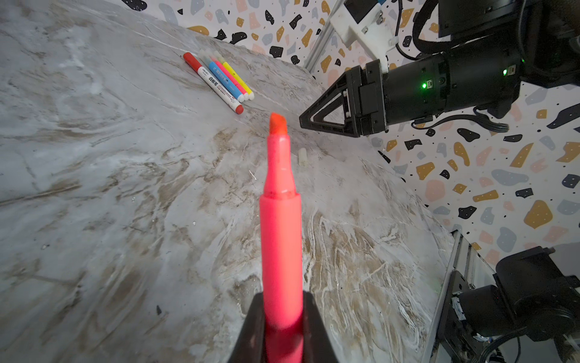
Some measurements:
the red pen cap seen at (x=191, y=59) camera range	370 millimetres
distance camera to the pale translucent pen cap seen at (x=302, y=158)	393 millimetres
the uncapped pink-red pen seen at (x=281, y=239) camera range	69 millimetres
